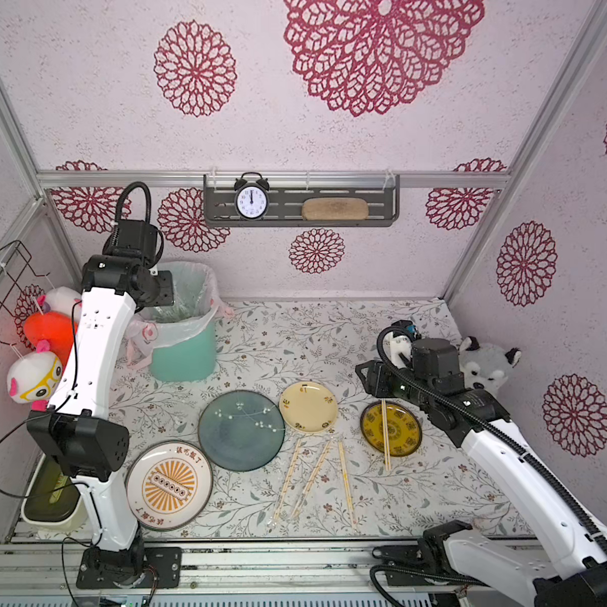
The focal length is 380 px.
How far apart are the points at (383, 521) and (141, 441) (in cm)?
58.8
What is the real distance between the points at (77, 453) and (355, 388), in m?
0.735
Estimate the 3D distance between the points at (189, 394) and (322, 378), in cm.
36.9
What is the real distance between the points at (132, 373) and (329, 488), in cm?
60.6
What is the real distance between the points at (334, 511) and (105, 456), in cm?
55.4
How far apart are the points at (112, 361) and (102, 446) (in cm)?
11.5
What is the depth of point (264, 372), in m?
1.066
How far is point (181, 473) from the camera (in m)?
0.876
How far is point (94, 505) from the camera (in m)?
0.570
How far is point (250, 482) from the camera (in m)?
0.868
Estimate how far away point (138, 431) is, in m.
0.951
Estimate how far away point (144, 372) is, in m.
1.063
